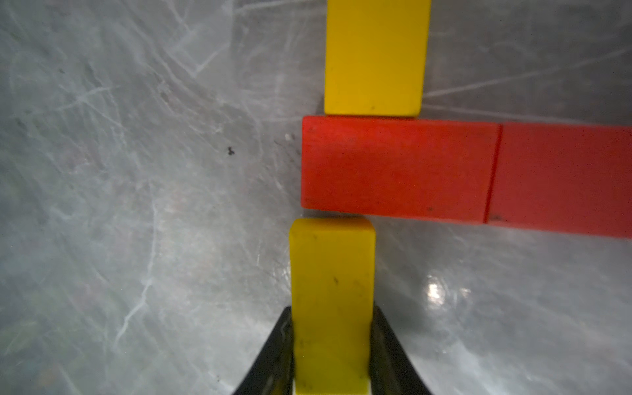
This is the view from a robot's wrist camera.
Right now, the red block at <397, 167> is 2.7 inches from the gripper tips.
